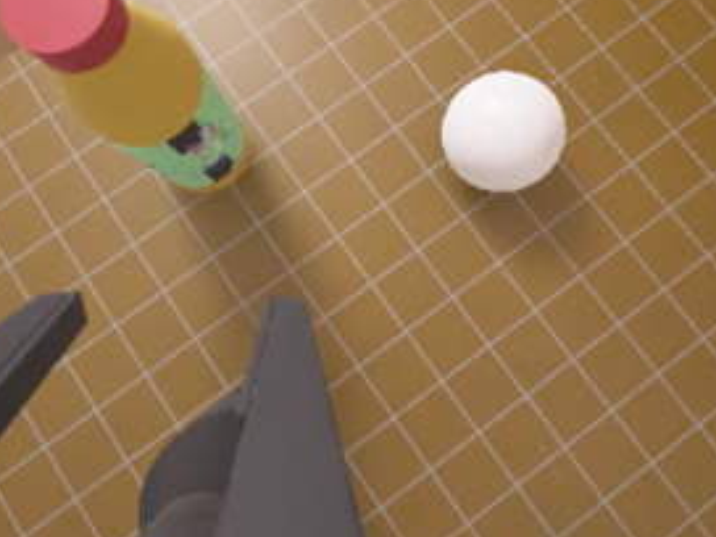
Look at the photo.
- is pixel column 330, row 22 more distant from the lens than the bottle located at column 125, row 69
Reply YES or NO.
- YES.
- is the ball located at column 504, row 132 more distant from the lens than pixel column 514, row 32
Reply YES or NO.
- NO.
- is pixel column 617, row 535 more distant from the lens than pixel column 217, row 156
Reply YES or NO.
- YES.
- is pixel column 540, row 298 more distant from the lens than pixel column 469, row 122
Reply YES or NO.
- YES.
